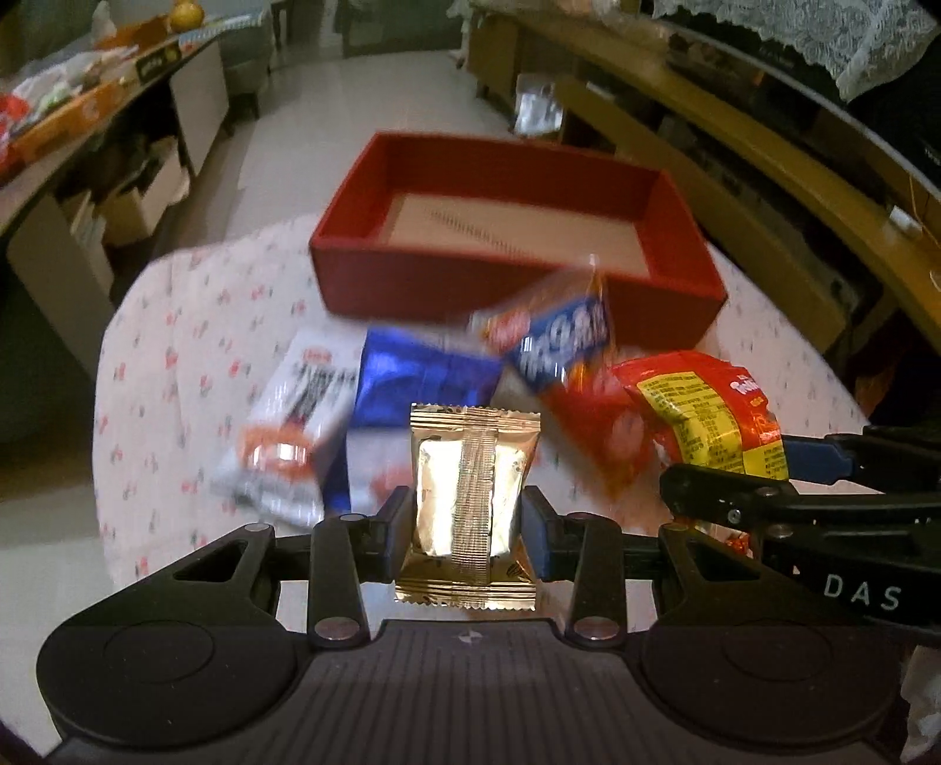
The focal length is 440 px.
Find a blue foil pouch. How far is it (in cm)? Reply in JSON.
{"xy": [412, 377], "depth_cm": 23.6}
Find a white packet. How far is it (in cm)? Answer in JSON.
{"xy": [289, 424], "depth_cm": 22.8}
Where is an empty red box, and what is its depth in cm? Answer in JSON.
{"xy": [512, 236], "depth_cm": 37.7}
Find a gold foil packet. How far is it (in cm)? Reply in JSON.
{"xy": [474, 471], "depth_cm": 15.3}
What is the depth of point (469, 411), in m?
0.17
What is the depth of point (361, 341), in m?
0.29
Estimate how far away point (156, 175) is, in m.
0.60
